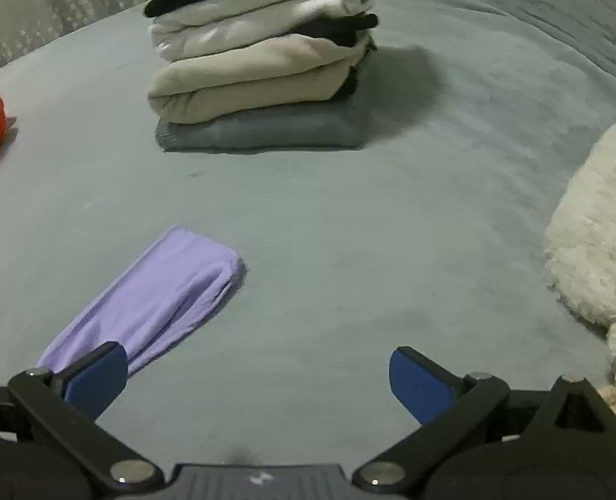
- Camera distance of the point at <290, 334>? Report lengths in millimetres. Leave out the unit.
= 228
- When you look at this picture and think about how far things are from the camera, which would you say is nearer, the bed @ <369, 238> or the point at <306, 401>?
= point at <306, 401>
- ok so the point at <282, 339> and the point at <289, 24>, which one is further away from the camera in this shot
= point at <289, 24>
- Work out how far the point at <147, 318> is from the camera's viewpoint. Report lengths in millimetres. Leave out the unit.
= 252
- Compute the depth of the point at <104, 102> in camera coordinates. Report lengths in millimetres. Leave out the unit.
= 549
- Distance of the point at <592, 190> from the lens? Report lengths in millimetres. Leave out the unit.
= 205
